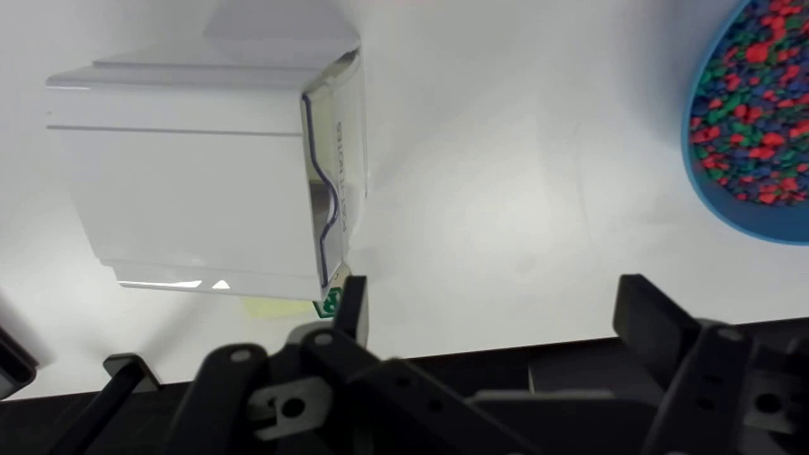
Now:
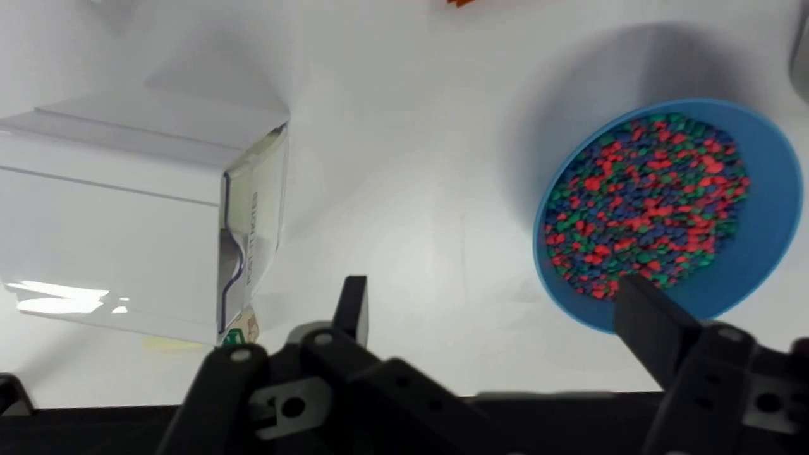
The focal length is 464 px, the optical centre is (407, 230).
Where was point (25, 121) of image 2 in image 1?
[85, 73]
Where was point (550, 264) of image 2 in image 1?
[700, 167]
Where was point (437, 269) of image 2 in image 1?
[548, 198]
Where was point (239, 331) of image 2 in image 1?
[338, 290]
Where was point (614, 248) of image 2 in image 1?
[790, 134]
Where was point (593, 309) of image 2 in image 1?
[760, 217]
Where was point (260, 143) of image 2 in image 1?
[335, 66]
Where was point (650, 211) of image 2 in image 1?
out of view
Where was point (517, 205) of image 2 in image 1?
[646, 104]
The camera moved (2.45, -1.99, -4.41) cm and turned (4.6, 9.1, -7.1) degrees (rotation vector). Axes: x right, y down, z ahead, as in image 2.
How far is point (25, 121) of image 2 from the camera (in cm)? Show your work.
Same point in image 1: (85, 73)
Lens distortion: small
Corrected for the turn = (85, 73) rotated by (-4.6, -9.1, 7.1) degrees = (-3, 49)
Parallax in y = 49 - 121 = -72 px
Pixels from centre = 49 - 230 = -181 px
Depth = (focal length * move down - pixels from centre * move ahead) / parallax = (464 * (-1.99) - (-181) * (-4.41)) / (-72) = (-923.36 - 798.21) / (-72) = -1721.57 / (-72) = 23.9 cm
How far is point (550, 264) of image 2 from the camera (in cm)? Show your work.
Same point in image 1: (700, 167)
Lens distortion: small
Corrected for the turn = (700, 167) rotated by (-4.6, -9.1, 7.1) degrees = (607, 237)
Parallax in x = 607 - 550 = 57 px
Pixels from centre = 607 - 407 = 200 px
Depth = (focal length * move right - pixels from centre * move ahead) / parallax = (464 * 2.45 - 200 * (-4.41)) / 57 = (1136.8 - (-882)) / 57 = 2018.8 / 57 = 35.4 cm
